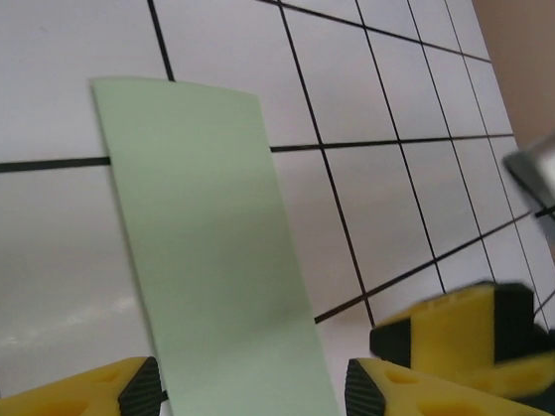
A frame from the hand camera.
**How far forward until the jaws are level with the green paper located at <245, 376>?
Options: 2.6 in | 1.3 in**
2.6 in

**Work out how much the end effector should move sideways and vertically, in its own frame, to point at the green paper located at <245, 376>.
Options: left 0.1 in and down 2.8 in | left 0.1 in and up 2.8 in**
left 0.1 in and down 2.8 in

